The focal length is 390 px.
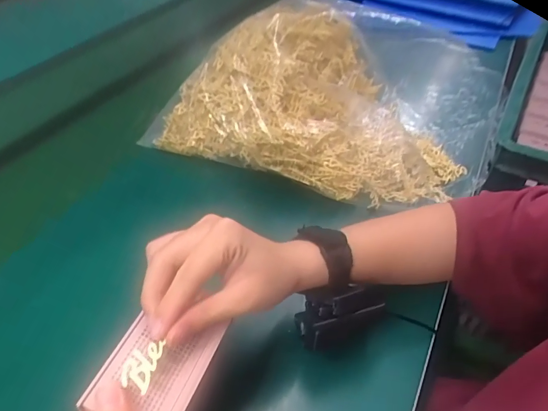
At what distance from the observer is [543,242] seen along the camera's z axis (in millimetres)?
289

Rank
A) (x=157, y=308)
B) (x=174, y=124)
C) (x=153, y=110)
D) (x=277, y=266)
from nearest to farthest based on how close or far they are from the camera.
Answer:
(x=157, y=308) → (x=277, y=266) → (x=174, y=124) → (x=153, y=110)

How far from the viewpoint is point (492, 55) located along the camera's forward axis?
2.676 feet

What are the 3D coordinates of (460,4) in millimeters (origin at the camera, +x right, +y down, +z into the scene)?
(405, -435, 853)

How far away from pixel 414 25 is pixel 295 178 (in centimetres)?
26.6

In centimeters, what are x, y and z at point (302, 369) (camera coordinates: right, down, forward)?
(2.6, 15.0, 34.9)

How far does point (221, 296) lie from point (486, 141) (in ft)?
1.511

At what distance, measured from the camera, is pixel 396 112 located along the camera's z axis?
1.920ft

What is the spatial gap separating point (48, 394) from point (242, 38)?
1.478 feet

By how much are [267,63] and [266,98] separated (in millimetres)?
46

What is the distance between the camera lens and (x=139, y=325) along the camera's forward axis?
238mm

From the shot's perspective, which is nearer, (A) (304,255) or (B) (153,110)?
(A) (304,255)

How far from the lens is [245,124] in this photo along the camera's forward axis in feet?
1.571

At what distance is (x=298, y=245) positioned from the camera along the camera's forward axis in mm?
305

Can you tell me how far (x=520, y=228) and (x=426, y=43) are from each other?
1.141ft

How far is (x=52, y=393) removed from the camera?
1.098 feet

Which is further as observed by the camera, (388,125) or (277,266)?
(388,125)

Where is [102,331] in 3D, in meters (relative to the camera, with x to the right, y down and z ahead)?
(-0.166, 0.123, 0.369)

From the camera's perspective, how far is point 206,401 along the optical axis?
0.314m

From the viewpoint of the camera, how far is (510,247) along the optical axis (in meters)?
0.316

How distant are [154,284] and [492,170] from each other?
1.427ft

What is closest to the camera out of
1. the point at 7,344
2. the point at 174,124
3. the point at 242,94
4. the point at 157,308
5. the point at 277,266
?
the point at 157,308

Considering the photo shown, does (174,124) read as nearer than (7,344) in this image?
No
